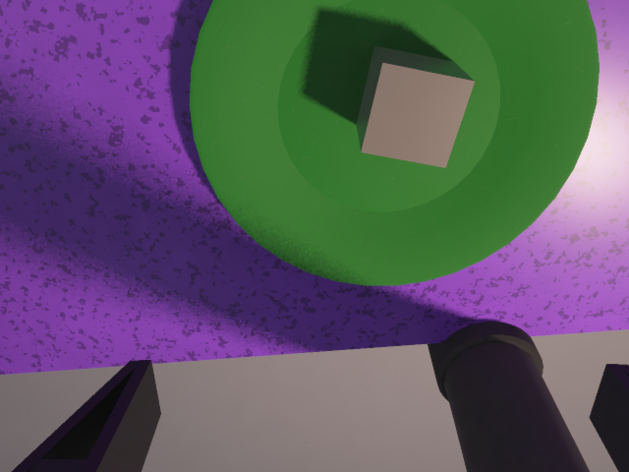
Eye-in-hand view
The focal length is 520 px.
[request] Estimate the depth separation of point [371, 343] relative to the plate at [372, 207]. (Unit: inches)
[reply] 2.7
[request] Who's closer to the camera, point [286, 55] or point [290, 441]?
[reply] point [286, 55]
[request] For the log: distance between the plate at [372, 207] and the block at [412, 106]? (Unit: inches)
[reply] 4.1
